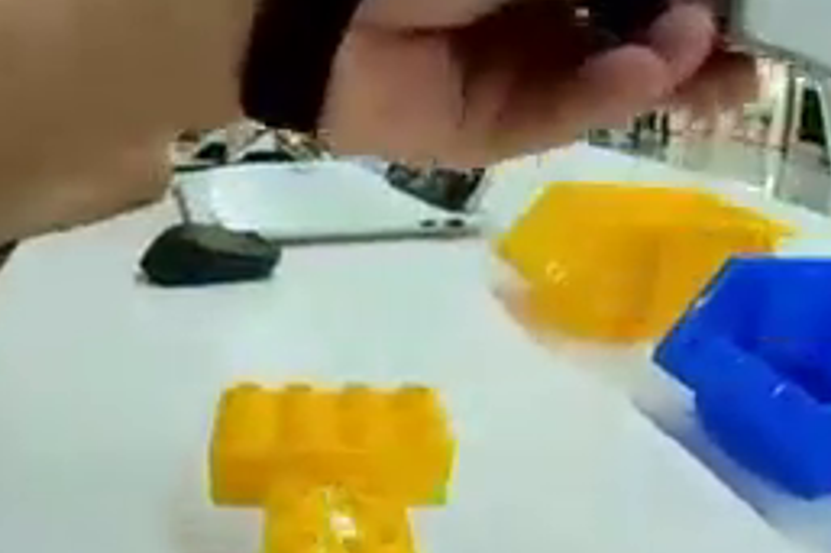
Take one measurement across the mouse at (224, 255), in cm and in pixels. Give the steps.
True size: about 9.4 cm
Edges: (147, 255), (279, 255)
Apparent size = 279 - 147 = 132 px
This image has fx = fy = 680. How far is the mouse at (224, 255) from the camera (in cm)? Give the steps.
Distance = focal length * true size / apparent size = 680 * 9.4 / 132 = 48.4 cm
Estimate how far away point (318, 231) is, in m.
0.58
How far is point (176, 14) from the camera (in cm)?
15.5
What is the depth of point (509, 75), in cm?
16.0
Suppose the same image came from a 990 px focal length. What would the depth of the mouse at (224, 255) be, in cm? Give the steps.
Distance = focal length * true size / apparent size = 990 * 9.4 / 132 = 70.5 cm
